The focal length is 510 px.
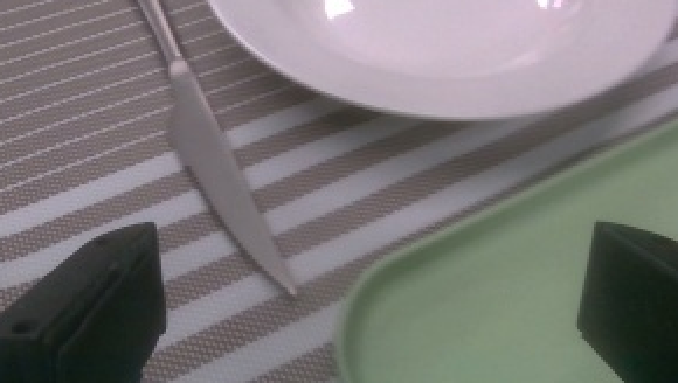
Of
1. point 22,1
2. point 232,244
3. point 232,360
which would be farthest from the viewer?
point 22,1

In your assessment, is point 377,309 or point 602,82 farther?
point 602,82

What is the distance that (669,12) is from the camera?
0.700 ft

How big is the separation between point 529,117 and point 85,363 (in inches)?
7.97

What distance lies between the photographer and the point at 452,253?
178 millimetres

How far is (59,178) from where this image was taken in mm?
198

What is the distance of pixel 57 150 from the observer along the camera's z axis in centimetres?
20.6

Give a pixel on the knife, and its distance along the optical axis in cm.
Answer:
[211,145], 20.9 cm

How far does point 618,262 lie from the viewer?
8.5 centimetres

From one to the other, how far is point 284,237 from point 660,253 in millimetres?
129

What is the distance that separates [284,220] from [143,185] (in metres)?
0.06

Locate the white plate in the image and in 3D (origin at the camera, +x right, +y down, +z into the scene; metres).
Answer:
[433, 15], at (0.046, -0.086, 0.253)

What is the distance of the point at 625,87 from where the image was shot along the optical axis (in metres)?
0.23

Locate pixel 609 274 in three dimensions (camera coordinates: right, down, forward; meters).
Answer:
(0.046, 0.014, 0.088)

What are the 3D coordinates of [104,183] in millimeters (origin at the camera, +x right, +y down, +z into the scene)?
(-94, -3, 198)

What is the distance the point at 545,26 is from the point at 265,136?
0.14 metres

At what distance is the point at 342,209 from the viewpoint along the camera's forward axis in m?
0.20

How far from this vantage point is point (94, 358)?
67 millimetres

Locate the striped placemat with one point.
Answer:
(61, 110)

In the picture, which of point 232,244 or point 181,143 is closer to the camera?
point 232,244
